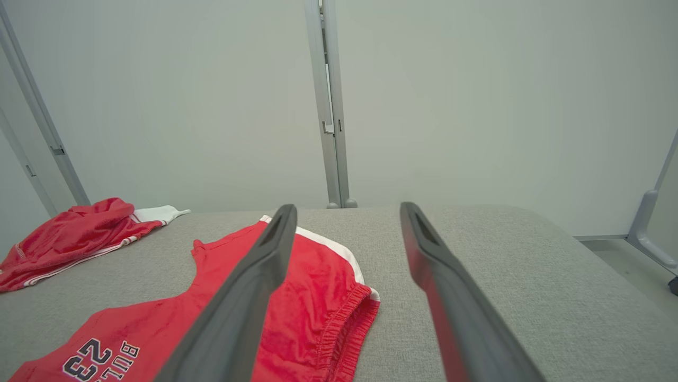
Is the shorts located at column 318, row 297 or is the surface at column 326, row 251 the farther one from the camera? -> The surface at column 326, row 251
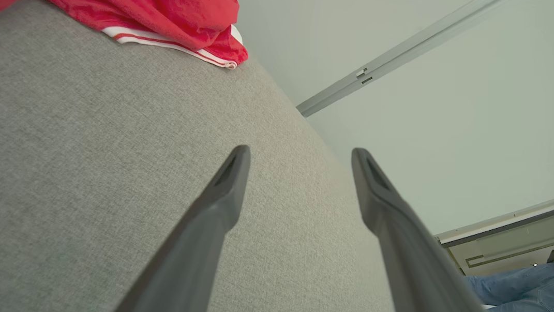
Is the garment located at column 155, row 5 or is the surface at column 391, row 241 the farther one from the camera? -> The garment located at column 155, row 5
